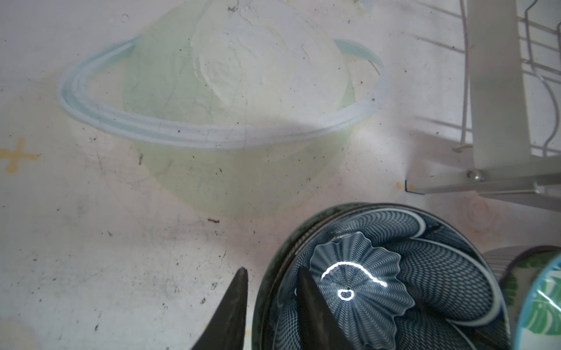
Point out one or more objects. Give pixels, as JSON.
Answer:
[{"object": "dark bowl", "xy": [425, 242]}]

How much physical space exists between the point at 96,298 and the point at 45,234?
0.177ft

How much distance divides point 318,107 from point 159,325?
0.20 metres

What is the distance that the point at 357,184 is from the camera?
0.17 m

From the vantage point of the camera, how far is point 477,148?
141 mm

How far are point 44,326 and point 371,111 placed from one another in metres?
0.29

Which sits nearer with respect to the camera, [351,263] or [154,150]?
[351,263]

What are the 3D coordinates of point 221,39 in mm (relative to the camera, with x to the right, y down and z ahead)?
(-46, -108, 175)

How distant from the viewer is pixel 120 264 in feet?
0.45

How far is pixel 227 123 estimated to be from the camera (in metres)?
0.16

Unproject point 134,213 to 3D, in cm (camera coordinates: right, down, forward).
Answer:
(-10.1, 3.0, 14.3)

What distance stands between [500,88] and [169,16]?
0.852 ft

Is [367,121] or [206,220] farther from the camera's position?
[367,121]

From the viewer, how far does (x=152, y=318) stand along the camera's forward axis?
135mm

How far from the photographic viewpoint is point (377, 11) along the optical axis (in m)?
0.21

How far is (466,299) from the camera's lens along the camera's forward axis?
0.09 meters

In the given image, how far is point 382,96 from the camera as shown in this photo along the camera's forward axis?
191 millimetres

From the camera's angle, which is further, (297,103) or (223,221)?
(297,103)
